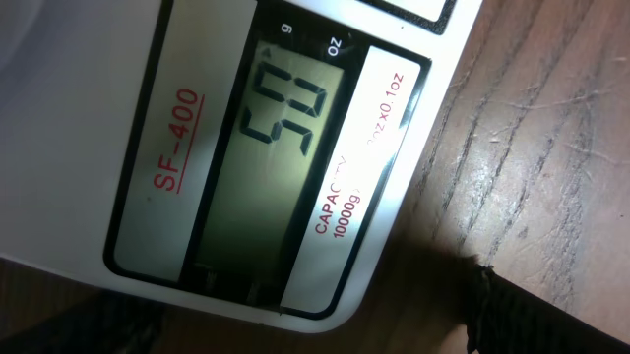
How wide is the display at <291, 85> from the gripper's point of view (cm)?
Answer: 1.9 centimeters
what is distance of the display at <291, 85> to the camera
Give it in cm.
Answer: 7.0 centimeters
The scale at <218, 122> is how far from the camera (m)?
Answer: 0.070 meters
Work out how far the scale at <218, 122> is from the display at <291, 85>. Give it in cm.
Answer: 1.8 centimeters
